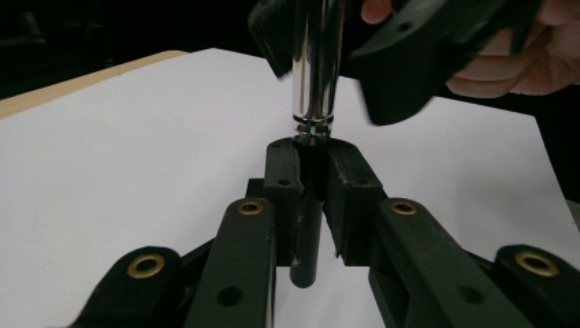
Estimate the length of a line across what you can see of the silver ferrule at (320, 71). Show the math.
Real size ≈ 1.3 cm
Edges: (293, 69), (338, 73)
Size in pixels = √((338 - 293)² + (73 - 69)²) = 45 px
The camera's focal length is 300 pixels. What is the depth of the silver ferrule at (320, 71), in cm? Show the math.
Depth = focal length · real size / size in pixels = 300 · 1.3 / 45 = 8.7 cm
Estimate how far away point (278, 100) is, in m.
0.374
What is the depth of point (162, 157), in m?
0.261
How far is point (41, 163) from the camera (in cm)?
24.2
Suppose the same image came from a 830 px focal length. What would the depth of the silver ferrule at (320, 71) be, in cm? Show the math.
Depth = focal length · real size / size in pixels = 830 · 1.3 / 45 = 24.0 cm
